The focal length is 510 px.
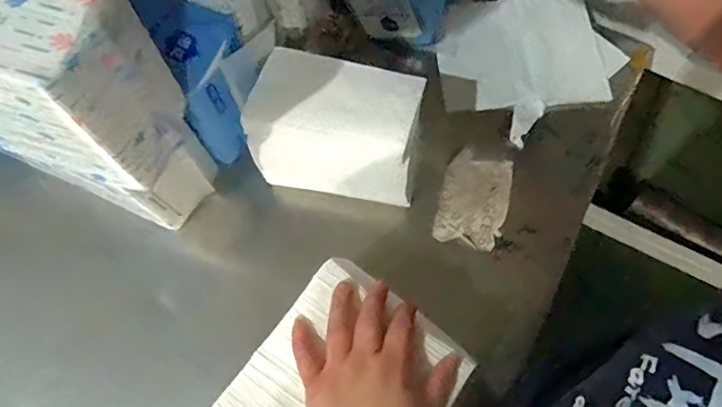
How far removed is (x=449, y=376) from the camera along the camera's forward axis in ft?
1.339

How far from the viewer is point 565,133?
57.1 centimetres

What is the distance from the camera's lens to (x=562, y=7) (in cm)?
59.8

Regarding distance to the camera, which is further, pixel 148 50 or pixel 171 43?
pixel 171 43

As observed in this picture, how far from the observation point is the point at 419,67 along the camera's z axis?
62.4 cm

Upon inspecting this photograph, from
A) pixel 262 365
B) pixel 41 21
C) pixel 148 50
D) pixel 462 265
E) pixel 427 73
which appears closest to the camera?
pixel 41 21

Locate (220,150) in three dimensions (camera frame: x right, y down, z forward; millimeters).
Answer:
(-148, -56, 537)

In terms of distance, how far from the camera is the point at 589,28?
59.7cm

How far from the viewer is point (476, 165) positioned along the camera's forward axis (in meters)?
0.562

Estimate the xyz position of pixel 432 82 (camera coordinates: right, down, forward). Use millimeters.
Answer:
(85, -144, 603)

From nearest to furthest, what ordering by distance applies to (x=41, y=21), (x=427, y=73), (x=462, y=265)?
(x=41, y=21)
(x=462, y=265)
(x=427, y=73)

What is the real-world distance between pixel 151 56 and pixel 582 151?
0.450m

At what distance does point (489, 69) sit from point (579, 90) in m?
0.104

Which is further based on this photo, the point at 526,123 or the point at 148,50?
the point at 526,123

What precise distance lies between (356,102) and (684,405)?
34.2cm

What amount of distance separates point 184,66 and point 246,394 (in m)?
0.282

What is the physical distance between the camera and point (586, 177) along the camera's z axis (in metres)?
0.566

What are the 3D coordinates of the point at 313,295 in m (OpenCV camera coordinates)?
(-0.042, 0.080, 0.442)

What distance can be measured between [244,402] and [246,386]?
12mm

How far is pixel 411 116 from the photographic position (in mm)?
453

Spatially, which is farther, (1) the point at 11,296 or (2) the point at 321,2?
(1) the point at 11,296

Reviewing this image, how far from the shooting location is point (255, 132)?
47.4cm

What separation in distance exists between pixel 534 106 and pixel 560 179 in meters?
0.089
